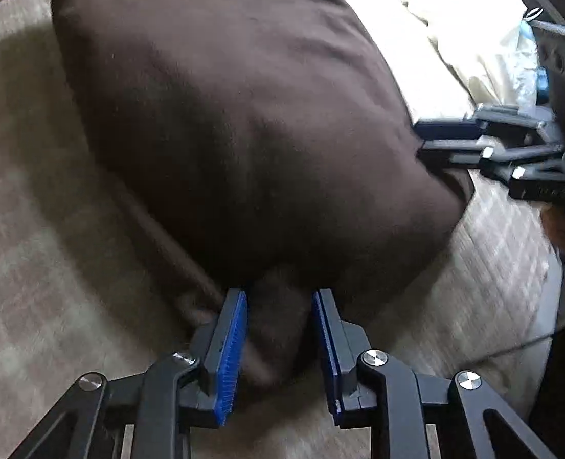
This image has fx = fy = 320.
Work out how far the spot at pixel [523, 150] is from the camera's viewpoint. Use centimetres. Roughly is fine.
Roughly 12 centimetres
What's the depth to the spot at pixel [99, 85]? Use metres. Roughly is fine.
Roughly 0.11 metres
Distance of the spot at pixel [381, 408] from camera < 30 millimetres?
No
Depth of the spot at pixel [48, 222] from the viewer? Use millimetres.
Roughly 130 millimetres
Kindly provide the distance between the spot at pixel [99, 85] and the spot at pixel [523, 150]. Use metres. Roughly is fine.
Roughly 0.21 metres
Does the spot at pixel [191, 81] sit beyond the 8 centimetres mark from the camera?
Yes
